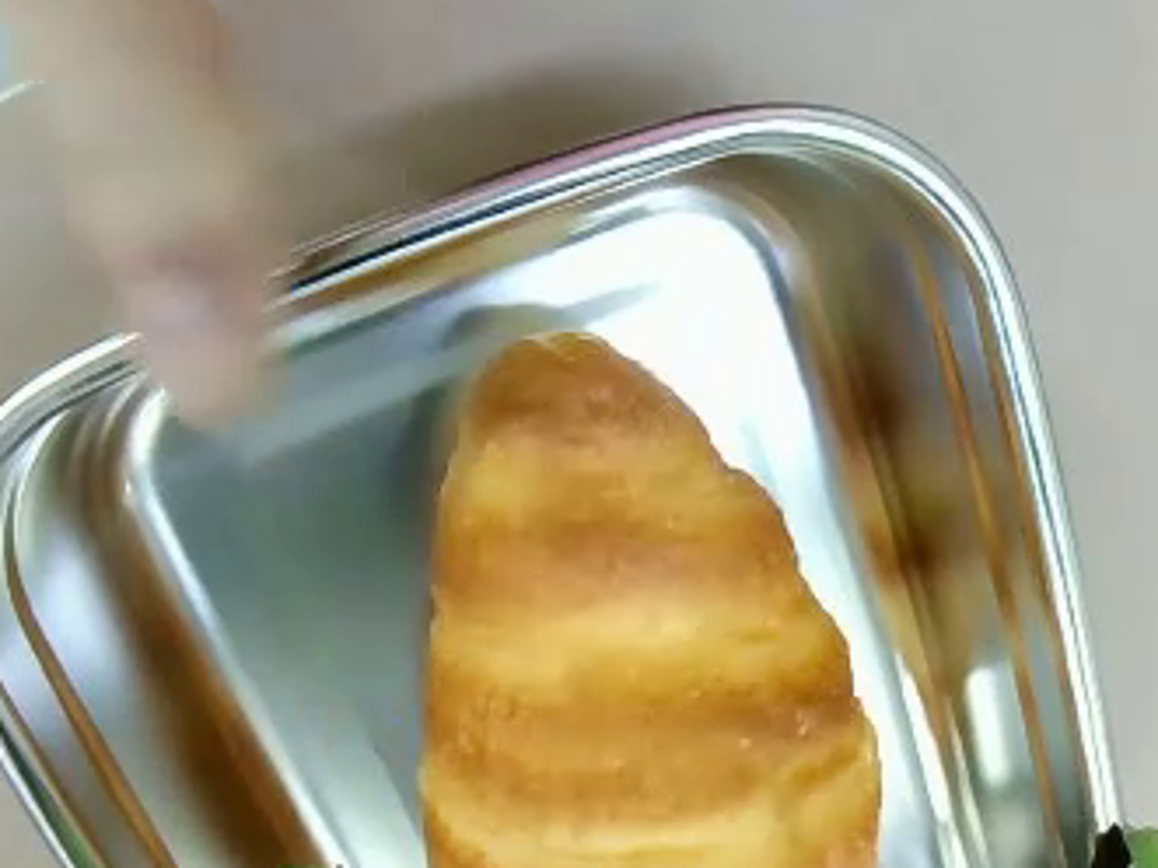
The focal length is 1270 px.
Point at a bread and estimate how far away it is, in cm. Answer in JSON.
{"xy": [641, 736], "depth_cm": 14.6}
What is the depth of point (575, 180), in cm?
12.3
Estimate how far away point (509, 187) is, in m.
0.123
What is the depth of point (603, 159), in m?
0.122
